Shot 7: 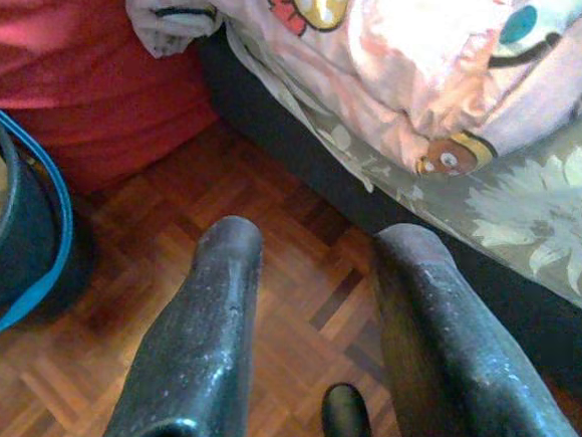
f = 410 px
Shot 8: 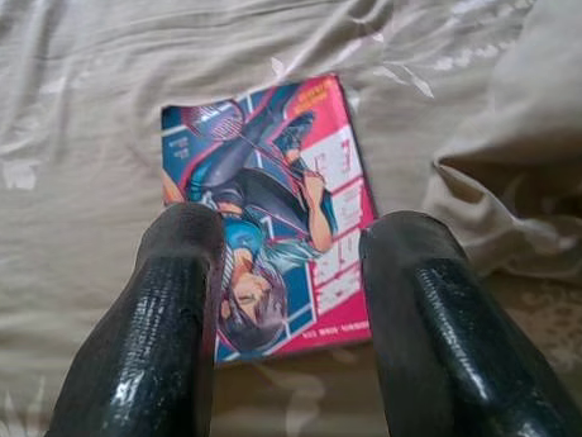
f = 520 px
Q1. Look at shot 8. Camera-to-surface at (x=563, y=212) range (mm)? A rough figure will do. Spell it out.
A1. Three hundred eight millimetres.

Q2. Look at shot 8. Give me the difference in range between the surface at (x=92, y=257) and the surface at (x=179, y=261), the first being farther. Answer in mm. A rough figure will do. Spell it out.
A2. Three hundred ten millimetres.

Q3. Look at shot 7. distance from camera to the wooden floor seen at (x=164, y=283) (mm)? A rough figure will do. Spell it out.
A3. Seven hundred twenty-eight millimetres.

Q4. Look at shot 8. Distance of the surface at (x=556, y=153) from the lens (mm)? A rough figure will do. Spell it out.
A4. Two hundred eighty millimetres.

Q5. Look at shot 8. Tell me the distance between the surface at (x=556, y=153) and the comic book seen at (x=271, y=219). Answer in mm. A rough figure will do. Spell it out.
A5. One hundred eighty-two millimetres.

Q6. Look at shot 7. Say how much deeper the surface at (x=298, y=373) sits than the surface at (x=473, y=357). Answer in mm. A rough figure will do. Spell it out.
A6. Six hundred six millimetres.

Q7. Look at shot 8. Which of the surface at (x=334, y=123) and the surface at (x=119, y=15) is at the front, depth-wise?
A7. The surface at (x=334, y=123).

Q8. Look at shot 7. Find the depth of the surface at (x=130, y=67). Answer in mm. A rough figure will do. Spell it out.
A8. Six hundred three millimetres.

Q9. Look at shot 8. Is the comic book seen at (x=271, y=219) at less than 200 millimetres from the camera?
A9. Nope.

